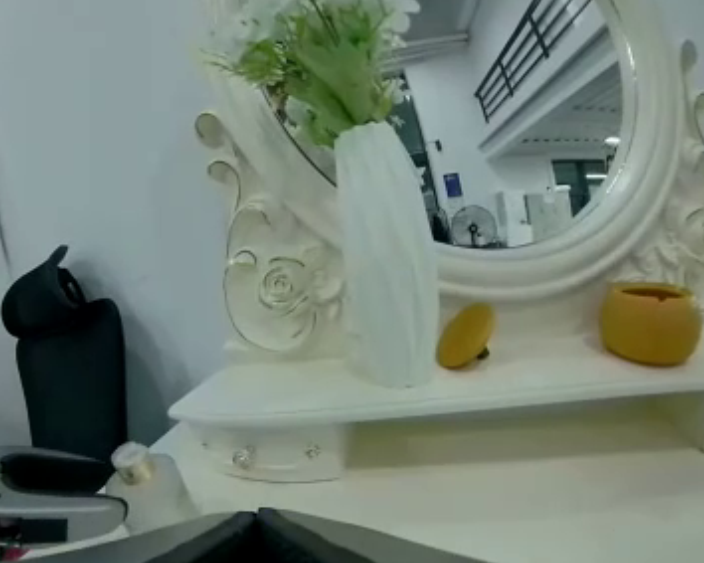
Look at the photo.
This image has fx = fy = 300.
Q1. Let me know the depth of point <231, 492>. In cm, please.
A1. 23.8 cm

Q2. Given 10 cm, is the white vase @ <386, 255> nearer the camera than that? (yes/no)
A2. no

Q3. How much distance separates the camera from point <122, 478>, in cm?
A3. 15.1 cm

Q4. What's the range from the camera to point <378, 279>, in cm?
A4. 24.0 cm

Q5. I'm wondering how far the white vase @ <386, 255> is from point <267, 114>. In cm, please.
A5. 21.4 cm

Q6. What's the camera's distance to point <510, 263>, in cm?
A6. 30.2 cm

